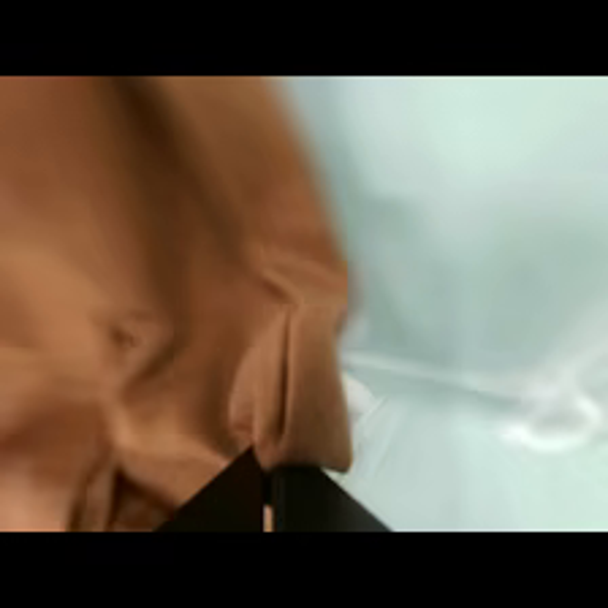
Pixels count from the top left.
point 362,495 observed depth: 0.189 m
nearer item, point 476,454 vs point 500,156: point 500,156
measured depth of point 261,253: 0.158 m
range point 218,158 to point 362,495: 0.108 m
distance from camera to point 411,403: 0.164 m
